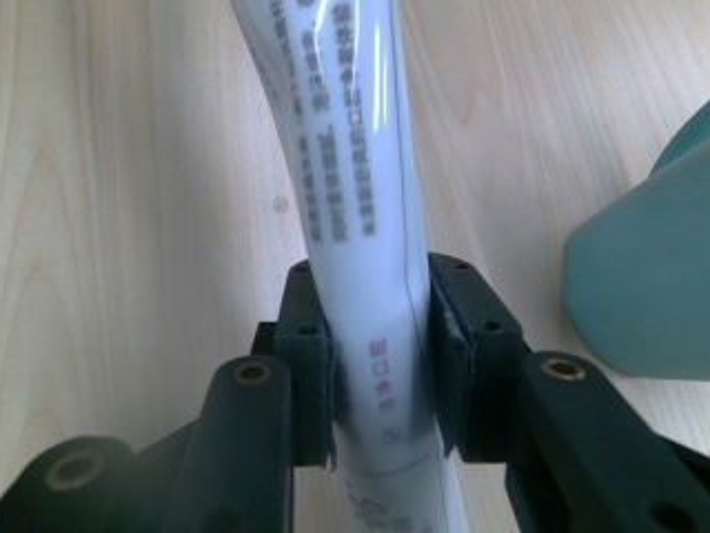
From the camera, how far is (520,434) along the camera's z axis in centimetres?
7.1

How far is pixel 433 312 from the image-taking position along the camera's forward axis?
0.285 feet

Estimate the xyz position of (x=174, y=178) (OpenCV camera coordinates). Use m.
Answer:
(-0.065, -0.032, 0.171)

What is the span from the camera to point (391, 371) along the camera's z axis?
0.08 metres

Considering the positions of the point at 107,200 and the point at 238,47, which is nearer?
the point at 107,200

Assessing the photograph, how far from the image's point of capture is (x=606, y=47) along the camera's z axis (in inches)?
10.29

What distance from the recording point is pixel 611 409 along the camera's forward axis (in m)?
0.06

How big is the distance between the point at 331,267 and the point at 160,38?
0.16 metres

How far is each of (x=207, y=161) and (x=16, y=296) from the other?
3.04 inches

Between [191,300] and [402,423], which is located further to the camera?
[191,300]

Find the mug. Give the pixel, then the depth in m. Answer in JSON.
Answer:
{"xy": [697, 267], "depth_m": 0.143}

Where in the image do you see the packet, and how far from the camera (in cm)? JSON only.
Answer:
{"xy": [353, 167], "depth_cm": 6.9}

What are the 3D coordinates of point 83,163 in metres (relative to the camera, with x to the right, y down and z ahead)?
(-0.094, -0.036, 0.162)

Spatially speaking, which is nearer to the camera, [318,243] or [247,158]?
[318,243]

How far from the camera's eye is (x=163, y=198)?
0.17m

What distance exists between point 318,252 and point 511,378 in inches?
1.39

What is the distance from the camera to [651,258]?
160mm

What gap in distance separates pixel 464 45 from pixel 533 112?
0.150ft

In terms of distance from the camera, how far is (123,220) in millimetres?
160
